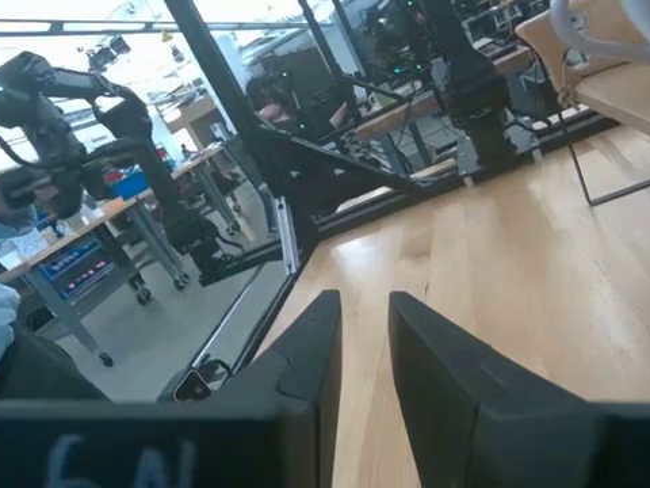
In camera coordinates, pixel (608, 39) has a depth of 10 in.
In camera coordinates, pixel (566, 118) has a depth of 28 in.
In camera coordinates, pixel (207, 171) has a depth of 170 in.
In camera coordinates, pixel (463, 464) has a depth of 3 in.
In camera coordinates, pixel (538, 359) has a depth of 13 in.
In camera coordinates, pixel (496, 218) has a depth of 22 in.
